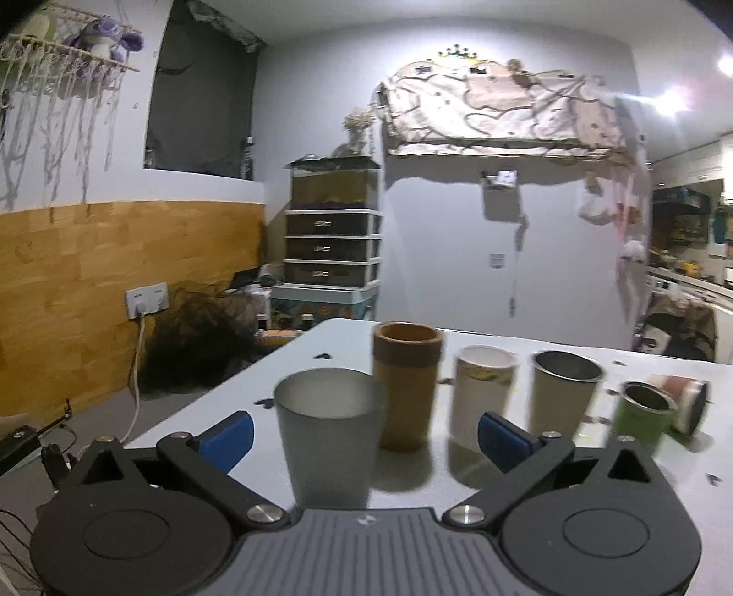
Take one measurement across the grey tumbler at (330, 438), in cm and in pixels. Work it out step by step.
Real size ~ 6.5 cm
Edge pixels: (281, 438), (380, 438)
Size in pixels = 380 - 281 = 99 px
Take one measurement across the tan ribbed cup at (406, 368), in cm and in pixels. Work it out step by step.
Real size ~ 13.4 cm
Edge pixels: (403, 451), (408, 323)
Size in pixels = sqrt((408 - 403)**2 + (451 - 323)**2) = 128 px
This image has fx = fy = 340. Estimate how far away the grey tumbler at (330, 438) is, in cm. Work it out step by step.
Distance = focal length * real size / size in pixels = 340 * 6.5 / 99 = 22.3 cm
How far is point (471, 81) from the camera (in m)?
1.013
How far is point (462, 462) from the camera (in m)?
0.316
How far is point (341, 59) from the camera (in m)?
1.146
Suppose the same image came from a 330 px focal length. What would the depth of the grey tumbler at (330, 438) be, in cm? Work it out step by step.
Distance = focal length * real size / size in pixels = 330 * 6.5 / 99 = 21.7 cm
